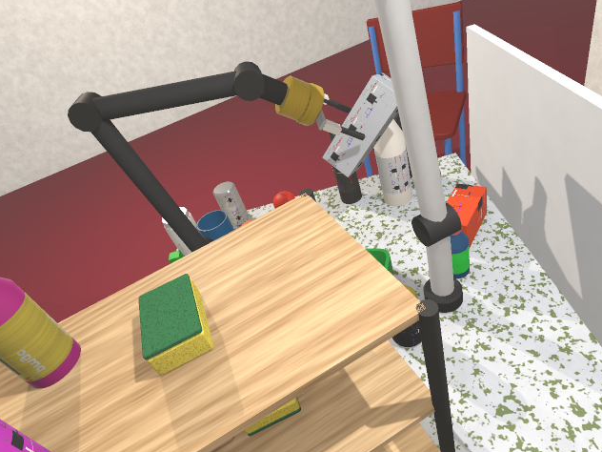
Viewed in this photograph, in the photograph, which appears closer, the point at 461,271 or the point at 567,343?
the point at 567,343

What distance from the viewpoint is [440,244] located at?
2.282 feet

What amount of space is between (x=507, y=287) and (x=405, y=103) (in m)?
0.448

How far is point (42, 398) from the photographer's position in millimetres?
421

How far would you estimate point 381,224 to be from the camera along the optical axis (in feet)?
3.406

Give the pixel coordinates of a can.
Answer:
(230, 203)

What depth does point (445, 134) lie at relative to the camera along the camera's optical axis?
170.9 cm

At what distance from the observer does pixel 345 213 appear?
3.661ft

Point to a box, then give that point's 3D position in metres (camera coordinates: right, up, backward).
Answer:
(365, 122), at (0.129, 0.208, -0.820)

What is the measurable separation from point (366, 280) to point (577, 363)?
47.2 cm

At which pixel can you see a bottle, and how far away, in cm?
(393, 166), 99.8 cm

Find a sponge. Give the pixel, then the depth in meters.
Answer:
[173, 324], 0.399 meters

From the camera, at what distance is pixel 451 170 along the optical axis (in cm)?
112.8

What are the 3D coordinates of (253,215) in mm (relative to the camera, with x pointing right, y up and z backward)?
(-143, 33, -1235)

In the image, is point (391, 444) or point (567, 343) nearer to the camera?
point (391, 444)

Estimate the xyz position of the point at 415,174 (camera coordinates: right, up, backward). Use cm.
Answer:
(17.9, 7.9, -63.4)

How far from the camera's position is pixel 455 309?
2.571 ft

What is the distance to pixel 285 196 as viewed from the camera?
1154mm

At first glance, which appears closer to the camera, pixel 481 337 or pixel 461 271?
pixel 481 337

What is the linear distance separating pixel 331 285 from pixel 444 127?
4.998 ft

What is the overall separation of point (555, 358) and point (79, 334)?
0.710m
